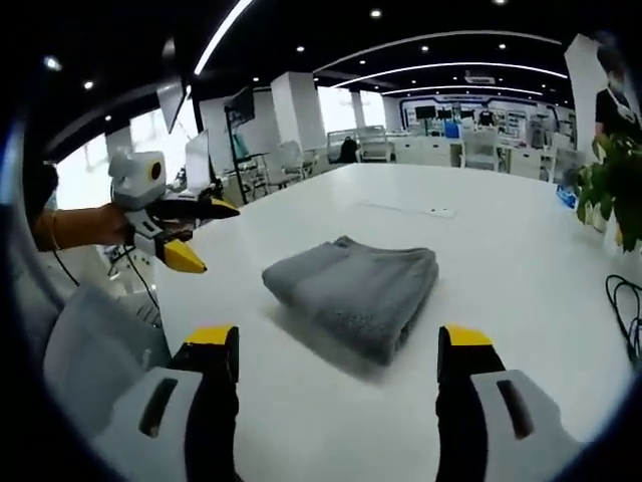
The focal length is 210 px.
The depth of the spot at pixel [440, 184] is 0.66 metres.
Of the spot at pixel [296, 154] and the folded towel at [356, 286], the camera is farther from the spot at pixel [296, 154].
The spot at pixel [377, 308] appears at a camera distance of 0.20 metres.
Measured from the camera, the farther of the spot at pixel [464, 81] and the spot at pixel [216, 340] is the spot at pixel [464, 81].
